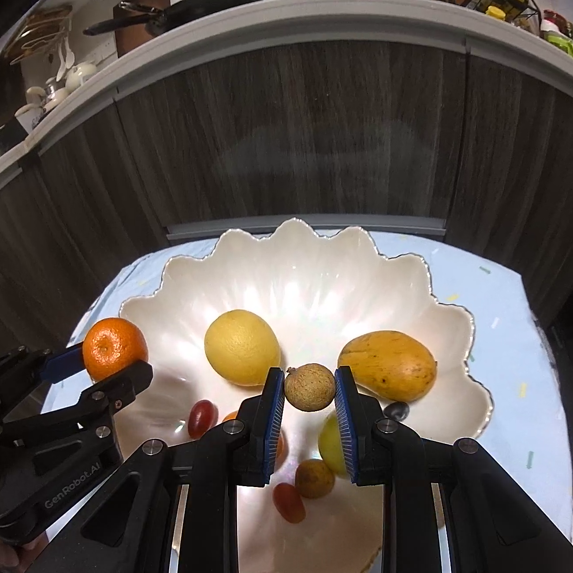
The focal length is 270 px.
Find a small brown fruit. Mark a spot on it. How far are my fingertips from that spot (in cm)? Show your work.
Where the fingertips would meet: at (310, 378), depth ≈ 12.9 cm
Small brown fruit: at (310, 386), depth ≈ 10.9 cm
Forward = object depth - fingertip depth = 10.9 - 12.9 = -2.0 cm
Right of the fingertips ≈ 0.0 cm
Down from the fingertips ≈ -0.2 cm
Distance = √(forward² + right² + down²) = √((-2.0)² + 0.0² + (-0.2)²) = 2.0 cm
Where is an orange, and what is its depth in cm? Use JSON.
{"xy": [114, 343], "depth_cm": 13.2}
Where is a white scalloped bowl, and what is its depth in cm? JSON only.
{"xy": [320, 291], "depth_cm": 25.2}
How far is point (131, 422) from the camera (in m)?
0.166
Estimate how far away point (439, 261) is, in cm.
29.1
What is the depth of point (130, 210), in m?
0.493
